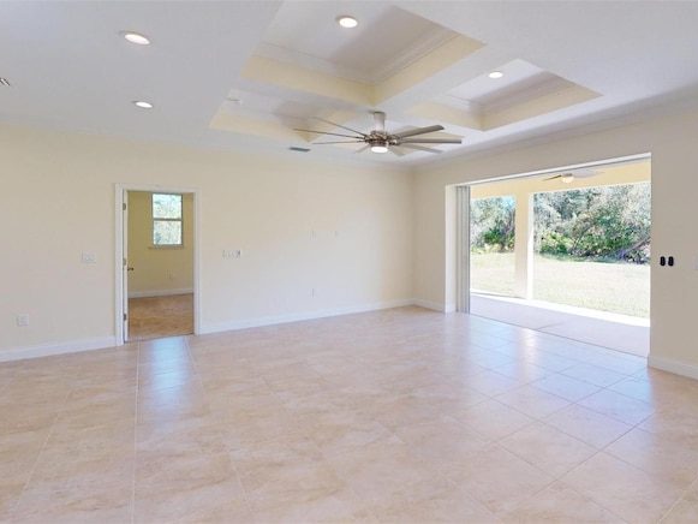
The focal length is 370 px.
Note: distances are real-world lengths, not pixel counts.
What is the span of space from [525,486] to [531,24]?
2743 millimetres

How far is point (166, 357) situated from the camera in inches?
173

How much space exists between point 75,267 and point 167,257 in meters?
4.41

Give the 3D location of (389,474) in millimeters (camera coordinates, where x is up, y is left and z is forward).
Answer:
(-1253, -244, 2211)

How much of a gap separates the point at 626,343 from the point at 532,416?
286 cm

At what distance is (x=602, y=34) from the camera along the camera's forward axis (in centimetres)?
243

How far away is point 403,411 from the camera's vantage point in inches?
118

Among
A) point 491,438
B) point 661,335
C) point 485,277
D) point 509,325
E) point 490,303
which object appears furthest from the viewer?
point 485,277

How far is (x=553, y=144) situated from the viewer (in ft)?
15.8

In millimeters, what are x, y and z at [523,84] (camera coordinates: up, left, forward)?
(1815, -1788, 3807)

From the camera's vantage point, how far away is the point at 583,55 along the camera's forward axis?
2720 millimetres

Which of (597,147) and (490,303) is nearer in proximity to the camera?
(597,147)

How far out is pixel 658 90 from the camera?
11.0 ft

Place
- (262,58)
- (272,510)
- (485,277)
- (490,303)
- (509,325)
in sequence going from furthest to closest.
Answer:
(485,277) → (490,303) → (509,325) → (262,58) → (272,510)

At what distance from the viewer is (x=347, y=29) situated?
9.28ft

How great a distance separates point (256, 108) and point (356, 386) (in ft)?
11.1

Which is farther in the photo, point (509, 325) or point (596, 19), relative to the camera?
point (509, 325)

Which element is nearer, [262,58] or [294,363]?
[262,58]

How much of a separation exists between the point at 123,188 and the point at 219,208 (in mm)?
1190

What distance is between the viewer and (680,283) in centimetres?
372

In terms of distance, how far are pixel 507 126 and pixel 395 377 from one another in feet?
10.5

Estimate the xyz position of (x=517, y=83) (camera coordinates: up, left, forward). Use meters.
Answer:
(1.82, -1.72, 3.78)

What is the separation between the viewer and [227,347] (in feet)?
15.5
